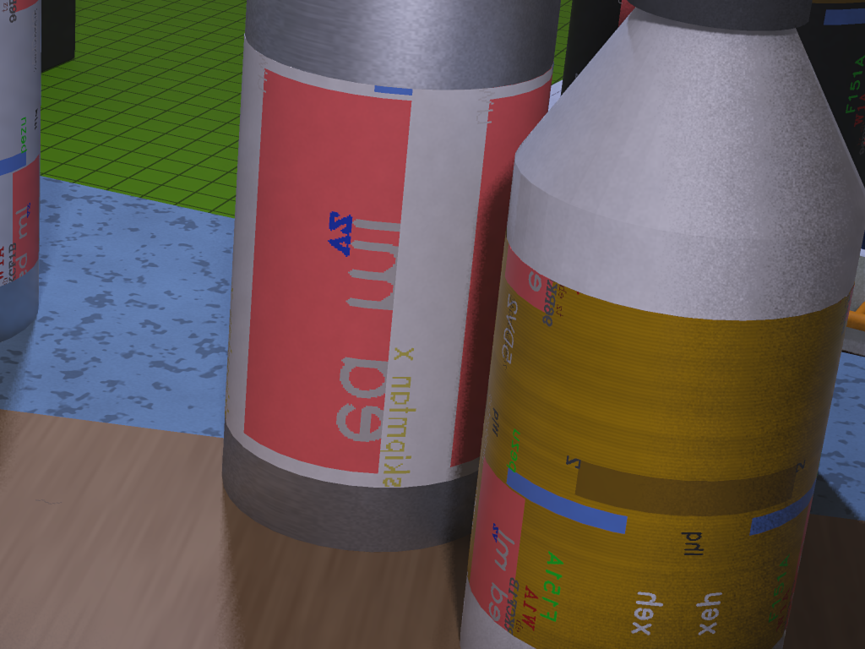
relative depth the spot at pixel x=19, y=297 wrt the spot at pixel x=344, y=170: 4 inches.
relative depth the spot at pixel x=552, y=91 wrt the spot at pixel x=753, y=258: 46 inches.
relative depth the spot at pixel x=26, y=113 wrt the spot at pixel x=847, y=252: 6 inches.
